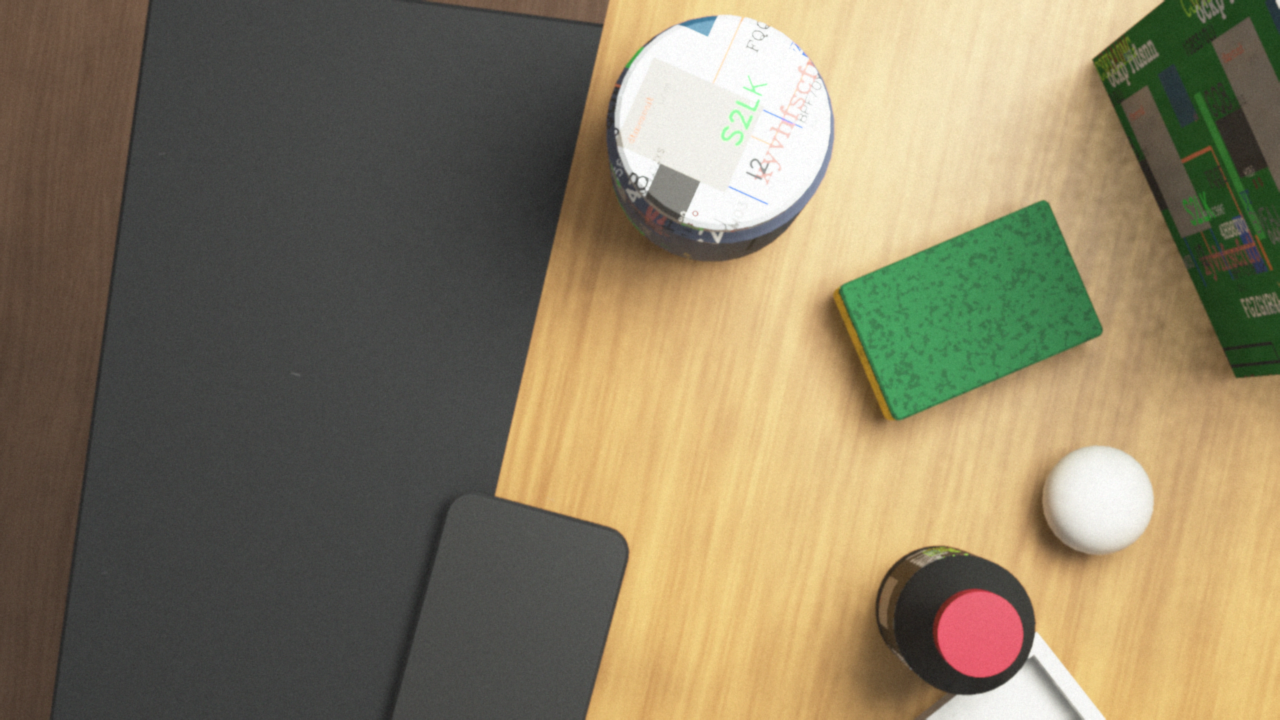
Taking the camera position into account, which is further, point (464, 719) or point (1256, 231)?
point (464, 719)

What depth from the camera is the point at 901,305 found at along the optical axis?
2.855ft

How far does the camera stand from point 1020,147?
2.969 feet

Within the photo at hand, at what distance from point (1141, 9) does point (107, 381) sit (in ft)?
1.46

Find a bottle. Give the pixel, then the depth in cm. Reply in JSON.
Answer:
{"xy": [956, 619], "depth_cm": 79.0}

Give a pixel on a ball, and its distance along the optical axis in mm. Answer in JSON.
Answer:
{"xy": [1098, 500], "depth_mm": 858}

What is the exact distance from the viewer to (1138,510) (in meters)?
0.86

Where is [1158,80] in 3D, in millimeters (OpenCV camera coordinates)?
(192, -103, 828)

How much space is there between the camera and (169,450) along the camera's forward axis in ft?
2.96

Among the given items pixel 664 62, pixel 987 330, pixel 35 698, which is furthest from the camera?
pixel 35 698

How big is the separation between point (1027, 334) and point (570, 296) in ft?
0.60

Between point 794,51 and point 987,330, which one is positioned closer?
point 794,51

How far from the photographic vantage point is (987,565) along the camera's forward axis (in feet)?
2.69

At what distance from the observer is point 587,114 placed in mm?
905

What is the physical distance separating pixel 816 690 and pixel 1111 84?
269 millimetres

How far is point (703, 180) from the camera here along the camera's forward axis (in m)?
0.79

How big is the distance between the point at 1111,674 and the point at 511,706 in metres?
0.24

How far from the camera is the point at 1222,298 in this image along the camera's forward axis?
2.856ft

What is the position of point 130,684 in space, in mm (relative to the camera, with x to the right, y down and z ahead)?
(-204, 130, 899)
